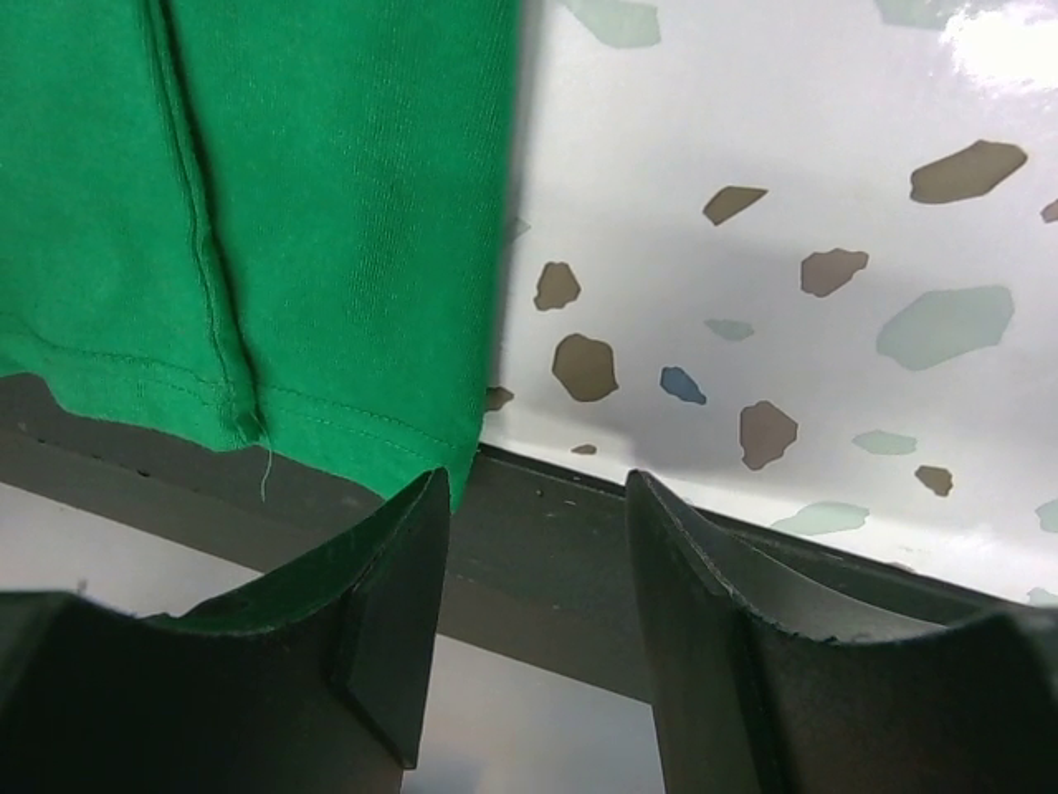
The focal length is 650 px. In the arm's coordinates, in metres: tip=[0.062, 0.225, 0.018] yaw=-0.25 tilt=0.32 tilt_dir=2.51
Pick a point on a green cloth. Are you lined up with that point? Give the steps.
Green cloth: at (252, 189)
Going straight down, the gripper lands at: (553, 442)
Error right in the image: about -0.058 m
Error up in the image: about 0.061 m
Image right, in the arm's axes = (cos(yaw), sin(yaw)) = (cos(-0.25), sin(-0.25)) = (0.969, -0.247)
Image up, in the arm's axes = (-sin(yaw), cos(yaw)) = (0.247, 0.969)
Move = error right * image right + error up * image up = -0.058 * (0.969, -0.247) + 0.061 * (0.247, 0.969) = (-0.041, 0.073) m
New position = tip + move = (0.062, 0.225) + (-0.041, 0.073) = (0.021, 0.298) m
Length of the move = sqrt((-0.041)^2 + 0.073^2) = 0.084 m
Lined up (within 0.02 m)? 0.084 >= 0.02, so no
